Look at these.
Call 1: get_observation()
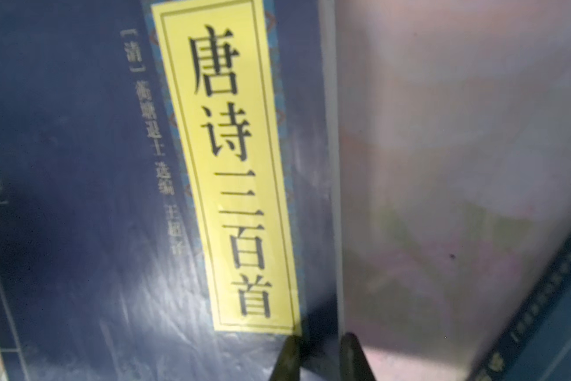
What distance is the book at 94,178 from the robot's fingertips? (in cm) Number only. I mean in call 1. 8.5
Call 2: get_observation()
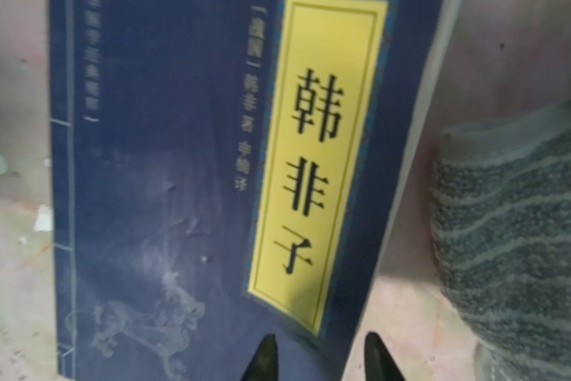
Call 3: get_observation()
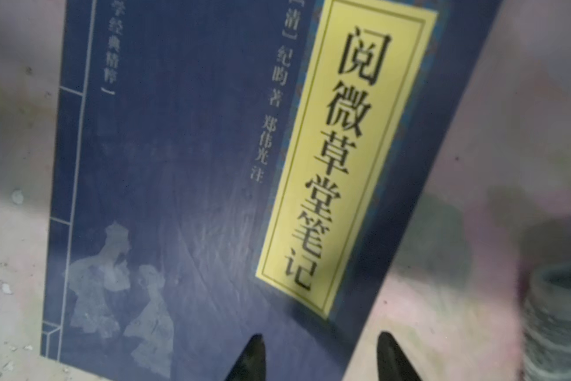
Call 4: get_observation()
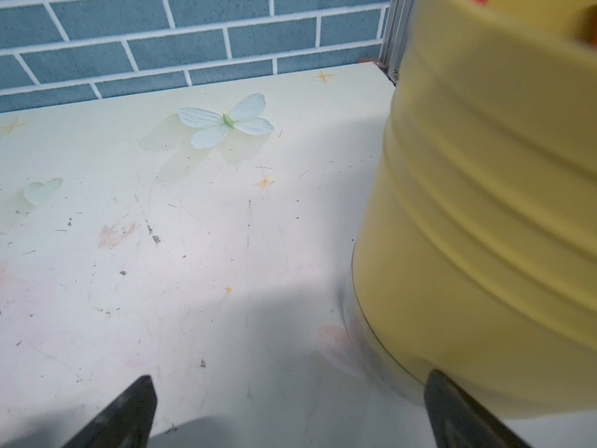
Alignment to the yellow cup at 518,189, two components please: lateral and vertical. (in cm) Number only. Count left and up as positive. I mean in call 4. [-4.0, 7.1]
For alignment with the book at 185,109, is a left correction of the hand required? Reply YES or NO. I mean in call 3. YES.
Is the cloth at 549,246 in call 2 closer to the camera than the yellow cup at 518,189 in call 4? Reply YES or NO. NO.
